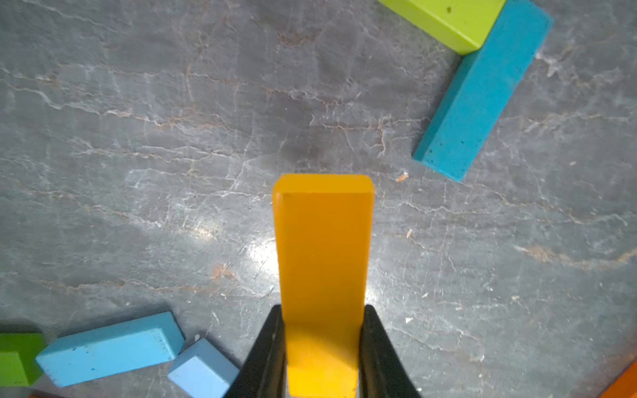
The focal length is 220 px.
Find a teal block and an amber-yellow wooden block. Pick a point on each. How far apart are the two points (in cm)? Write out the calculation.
Teal block: at (492, 71), depth ≈ 12.0 cm
Amber-yellow wooden block: at (323, 206), depth ≈ 6.3 cm
Difference across the image ≈ 11.3 cm
Depth difference = 12.0 − 6.3 = 5.7 cm
Straight-line distance = √(difference across the image² + depth difference²) = √(11.3² + 5.7²) = 12.7 cm
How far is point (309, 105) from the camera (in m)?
0.132
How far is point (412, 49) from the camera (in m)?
0.128
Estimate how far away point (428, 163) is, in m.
0.131
